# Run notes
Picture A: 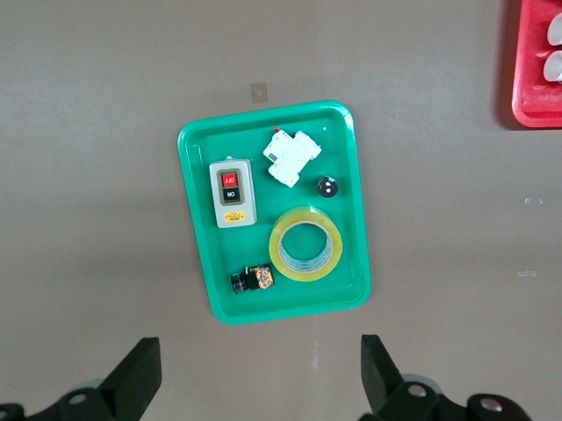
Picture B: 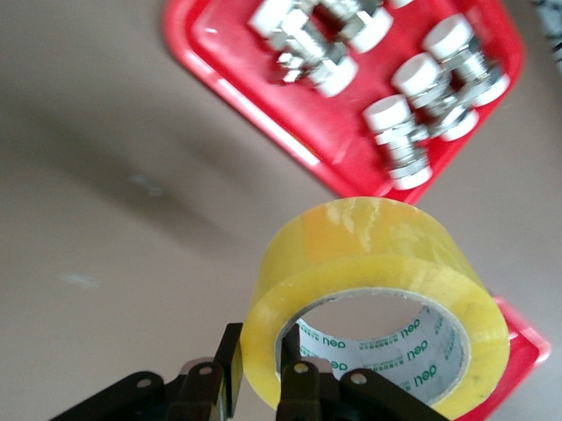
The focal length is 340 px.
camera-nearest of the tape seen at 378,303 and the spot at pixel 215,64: the spot at pixel 215,64
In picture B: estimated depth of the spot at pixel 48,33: 28.4 centimeters
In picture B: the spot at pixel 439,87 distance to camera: 36.7 centimeters
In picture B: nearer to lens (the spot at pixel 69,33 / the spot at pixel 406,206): the spot at pixel 406,206
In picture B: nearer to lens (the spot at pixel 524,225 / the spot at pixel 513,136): the spot at pixel 513,136
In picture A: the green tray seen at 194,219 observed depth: 52.6 centimeters
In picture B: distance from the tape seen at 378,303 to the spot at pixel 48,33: 50.0 centimeters
